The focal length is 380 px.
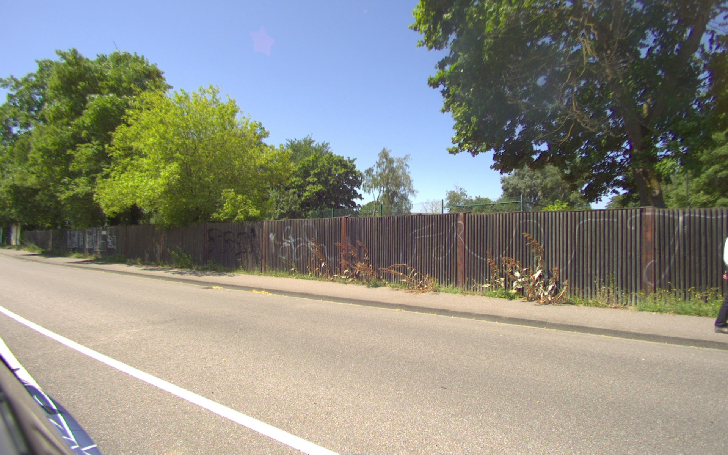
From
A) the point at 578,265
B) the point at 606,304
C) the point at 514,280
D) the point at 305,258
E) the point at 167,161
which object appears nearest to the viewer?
the point at 606,304

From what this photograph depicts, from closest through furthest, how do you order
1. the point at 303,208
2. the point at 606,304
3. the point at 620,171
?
1. the point at 606,304
2. the point at 620,171
3. the point at 303,208

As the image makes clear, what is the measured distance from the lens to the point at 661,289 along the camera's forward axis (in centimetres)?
764

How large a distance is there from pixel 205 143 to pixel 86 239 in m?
14.9

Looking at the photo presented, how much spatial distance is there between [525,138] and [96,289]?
16.4 meters

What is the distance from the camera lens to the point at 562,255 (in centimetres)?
868

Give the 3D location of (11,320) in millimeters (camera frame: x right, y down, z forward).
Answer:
(-6176, 1641, 6739)

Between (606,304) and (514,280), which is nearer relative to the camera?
(606,304)

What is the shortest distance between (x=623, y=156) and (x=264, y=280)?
51.2ft

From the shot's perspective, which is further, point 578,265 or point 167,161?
point 167,161

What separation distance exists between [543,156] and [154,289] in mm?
15660

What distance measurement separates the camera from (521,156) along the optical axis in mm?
16667

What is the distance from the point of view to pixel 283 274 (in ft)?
45.5

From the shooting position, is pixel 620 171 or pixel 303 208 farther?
pixel 303 208

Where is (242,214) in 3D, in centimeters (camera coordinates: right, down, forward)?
(-466, -47, 1518)

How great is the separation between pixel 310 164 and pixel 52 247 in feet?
132

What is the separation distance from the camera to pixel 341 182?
223 feet

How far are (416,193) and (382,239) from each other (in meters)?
69.3

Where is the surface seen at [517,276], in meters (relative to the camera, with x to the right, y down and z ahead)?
(3.88, 1.18, 9.22)

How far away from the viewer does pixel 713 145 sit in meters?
11.9

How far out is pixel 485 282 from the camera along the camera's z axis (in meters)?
9.61

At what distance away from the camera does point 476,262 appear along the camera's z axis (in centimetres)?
988

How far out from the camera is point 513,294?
892 cm
